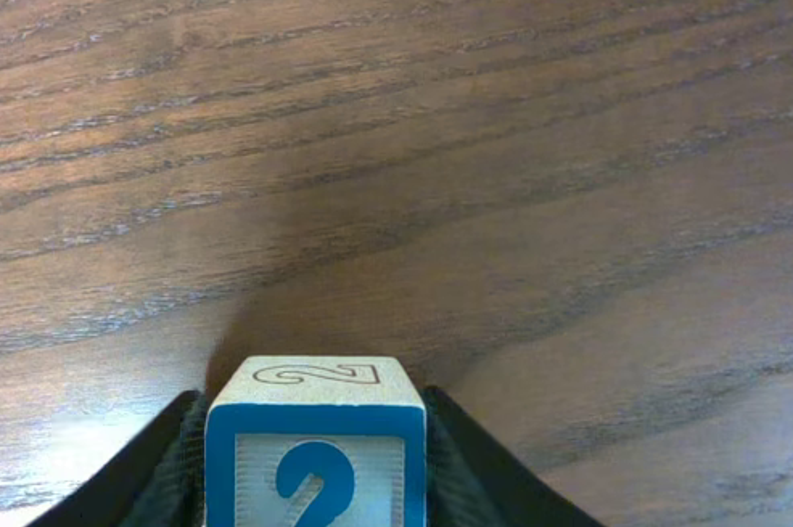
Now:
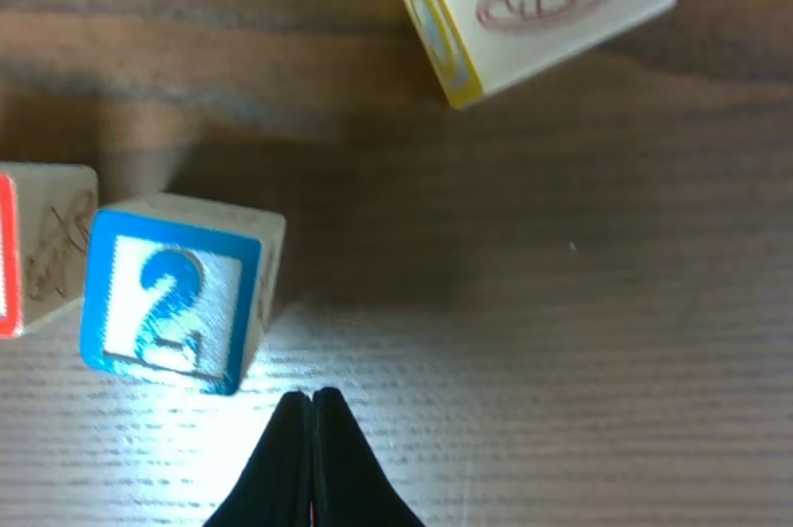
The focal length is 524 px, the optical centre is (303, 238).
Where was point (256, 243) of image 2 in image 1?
moved
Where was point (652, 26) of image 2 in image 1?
out of view
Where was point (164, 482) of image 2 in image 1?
out of view
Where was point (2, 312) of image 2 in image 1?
out of view
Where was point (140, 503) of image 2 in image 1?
out of view
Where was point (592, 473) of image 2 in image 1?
out of view
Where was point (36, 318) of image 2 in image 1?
out of view
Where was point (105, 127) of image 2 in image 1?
out of view
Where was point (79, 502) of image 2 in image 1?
out of view
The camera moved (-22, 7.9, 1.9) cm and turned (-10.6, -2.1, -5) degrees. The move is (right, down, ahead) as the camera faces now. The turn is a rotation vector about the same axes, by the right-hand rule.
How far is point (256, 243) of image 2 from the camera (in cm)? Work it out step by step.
Same point in image 1: it moved, so can't triangulate
Estimated depth: about 8.4 cm
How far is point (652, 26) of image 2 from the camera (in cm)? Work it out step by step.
Same point in image 1: out of view, so can't triangulate
Estimated depth: about 10.2 cm
